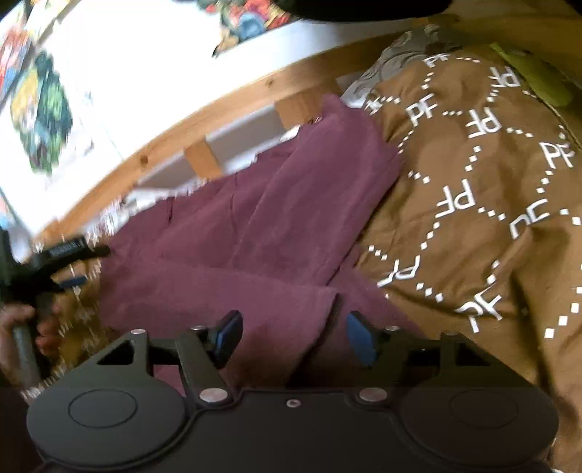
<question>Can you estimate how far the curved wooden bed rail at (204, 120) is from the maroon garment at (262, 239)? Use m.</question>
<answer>0.310 m</answer>
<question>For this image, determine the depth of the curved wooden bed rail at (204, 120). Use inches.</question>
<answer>17.2 in</answer>
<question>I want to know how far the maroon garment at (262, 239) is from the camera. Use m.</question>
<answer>0.269 m</answer>
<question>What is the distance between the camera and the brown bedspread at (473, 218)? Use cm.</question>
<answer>16.5 cm</answer>
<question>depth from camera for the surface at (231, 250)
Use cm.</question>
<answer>28.3 cm</answer>
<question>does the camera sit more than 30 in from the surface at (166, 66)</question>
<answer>no</answer>
